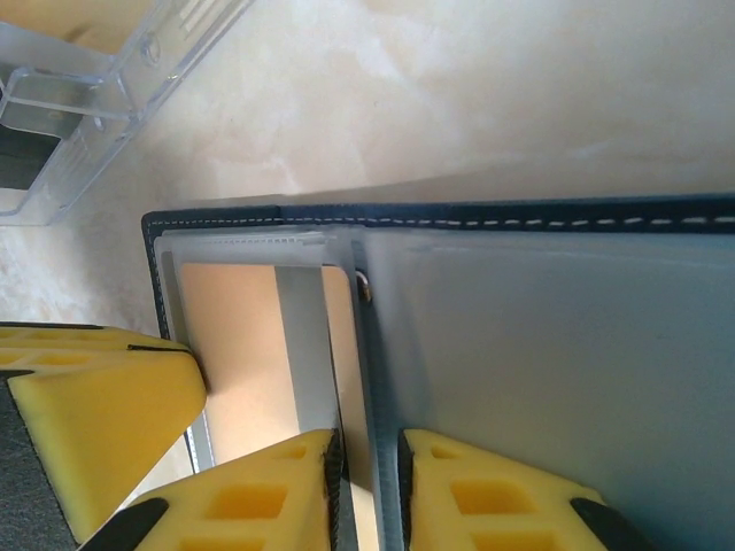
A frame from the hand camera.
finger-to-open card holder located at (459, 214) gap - 5 centimetres
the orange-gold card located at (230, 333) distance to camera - 11 centimetres
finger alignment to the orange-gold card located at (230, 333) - left 4 centimetres; up 1 centimetre
